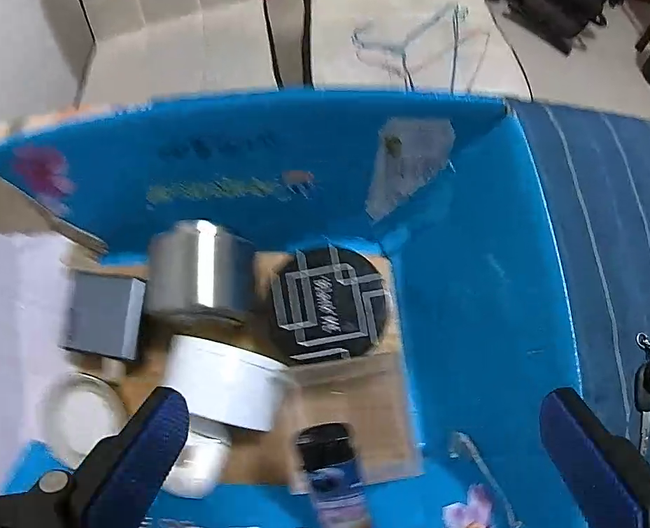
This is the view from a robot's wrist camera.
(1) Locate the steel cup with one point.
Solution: [199, 272]
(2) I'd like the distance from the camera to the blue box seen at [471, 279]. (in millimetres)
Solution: 223 millimetres.
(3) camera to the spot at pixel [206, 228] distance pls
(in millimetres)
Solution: 240 millimetres.
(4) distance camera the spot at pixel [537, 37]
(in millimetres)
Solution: 1325 millimetres.
